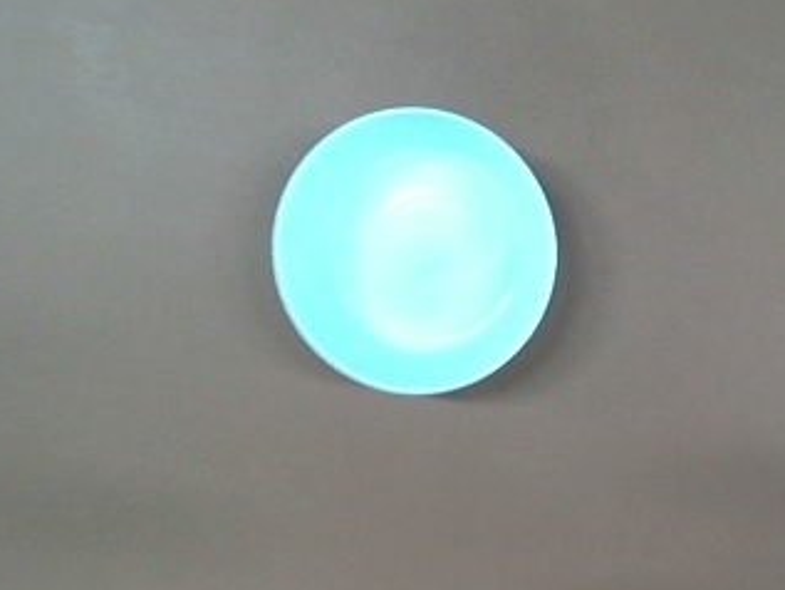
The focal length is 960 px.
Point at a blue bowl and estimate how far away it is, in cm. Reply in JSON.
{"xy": [414, 226], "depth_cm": 43.7}
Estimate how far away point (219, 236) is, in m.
0.449
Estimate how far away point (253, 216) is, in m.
0.448
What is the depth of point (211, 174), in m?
0.445
